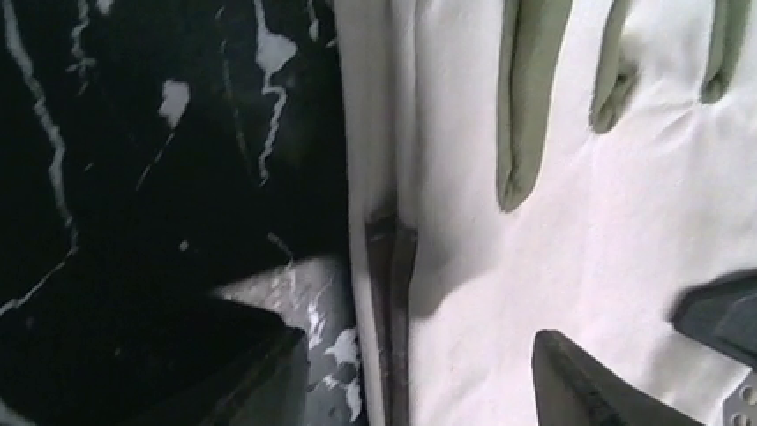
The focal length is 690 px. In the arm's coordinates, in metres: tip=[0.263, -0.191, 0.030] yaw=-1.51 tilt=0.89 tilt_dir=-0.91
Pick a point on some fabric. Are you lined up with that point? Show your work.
Fabric: pixel (565, 220)
Where the gripper would land if lowered vertically: (394, 332)
Offset right in the picture ≈ 0.052 m
Offset up in the picture ≈ 0.015 m
Picture right, in the arm's axes = (cos(yaw), sin(yaw)) = (cos(-1.51), sin(-1.51)) = (0.061, -0.998)
Picture up, in the arm's axes = (-sin(yaw), cos(yaw)) = (0.998, 0.061)
Move = offset right · picture right + offset up · picture up = 0.052 · (0.061, -0.998) + 0.015 · (0.998, 0.061) = (0.018, -0.051) m
Target = tip + move = (0.263, -0.191) + (0.018, -0.051) = (0.281, -0.242) m
Distance to move = √(0.018² + (-0.051)²) = 0.054 m
Lined up (within 0.02 m)? 0.054 ≥ 0.02, so no
